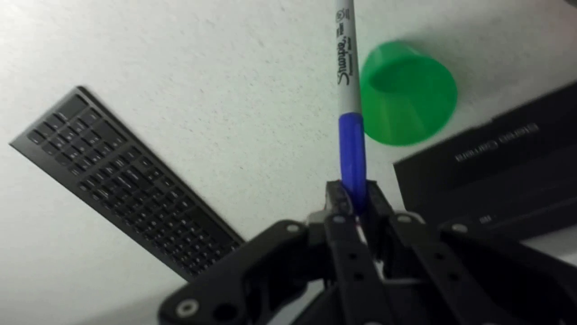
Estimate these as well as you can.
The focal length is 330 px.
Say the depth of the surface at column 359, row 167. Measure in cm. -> about 16.2 centimetres
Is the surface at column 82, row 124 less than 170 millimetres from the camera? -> no
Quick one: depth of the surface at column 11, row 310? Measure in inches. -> about 28.8 inches
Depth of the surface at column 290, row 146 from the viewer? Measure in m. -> about 0.391 metres
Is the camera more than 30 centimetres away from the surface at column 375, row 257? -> no
